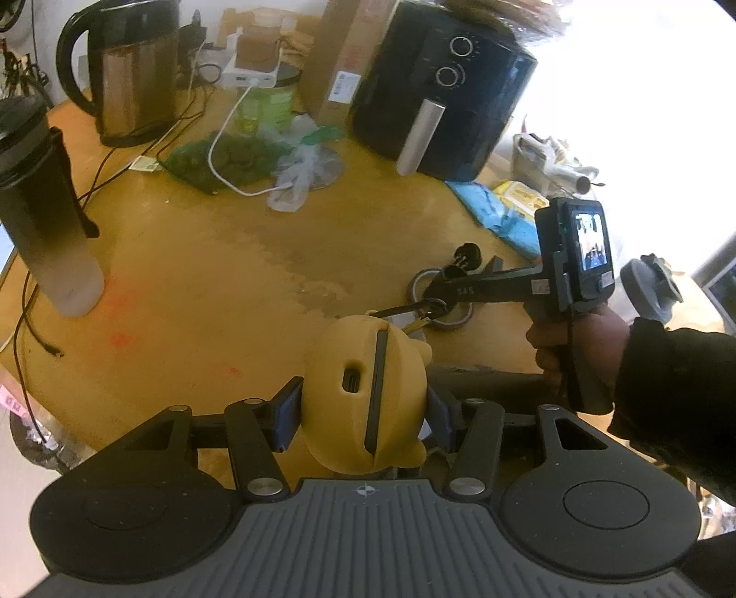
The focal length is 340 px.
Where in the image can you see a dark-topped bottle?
(46,203)

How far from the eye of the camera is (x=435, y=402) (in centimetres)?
11.2

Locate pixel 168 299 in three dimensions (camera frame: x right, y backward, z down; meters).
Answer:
(-0.205, -0.314, -0.009)

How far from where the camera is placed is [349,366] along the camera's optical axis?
12.0 cm

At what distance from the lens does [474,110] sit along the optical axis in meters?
0.45

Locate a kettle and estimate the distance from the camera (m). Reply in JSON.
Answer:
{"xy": [134, 69], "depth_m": 0.330}

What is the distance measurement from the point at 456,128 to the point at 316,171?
0.24 metres

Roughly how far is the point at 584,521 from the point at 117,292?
1.323 ft

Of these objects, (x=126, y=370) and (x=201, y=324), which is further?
(x=201, y=324)

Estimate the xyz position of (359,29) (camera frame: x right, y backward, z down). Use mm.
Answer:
(-9, -402, -433)

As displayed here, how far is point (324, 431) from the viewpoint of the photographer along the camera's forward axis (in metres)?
0.11

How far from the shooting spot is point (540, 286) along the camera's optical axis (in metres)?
0.24

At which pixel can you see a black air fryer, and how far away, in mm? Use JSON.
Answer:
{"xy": [442, 88], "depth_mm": 423}

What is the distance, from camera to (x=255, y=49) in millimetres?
334

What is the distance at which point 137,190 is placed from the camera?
0.38 meters

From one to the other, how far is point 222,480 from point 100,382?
0.496ft

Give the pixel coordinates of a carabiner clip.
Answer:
(434, 308)

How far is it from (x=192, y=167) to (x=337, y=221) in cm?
21.3

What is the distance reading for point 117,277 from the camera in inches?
12.05

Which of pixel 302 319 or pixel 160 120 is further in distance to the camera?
pixel 160 120

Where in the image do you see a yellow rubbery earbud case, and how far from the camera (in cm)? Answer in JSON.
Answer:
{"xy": [368, 391], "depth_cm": 11.5}

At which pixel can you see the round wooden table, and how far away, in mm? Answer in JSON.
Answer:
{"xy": [207, 285], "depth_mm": 337}
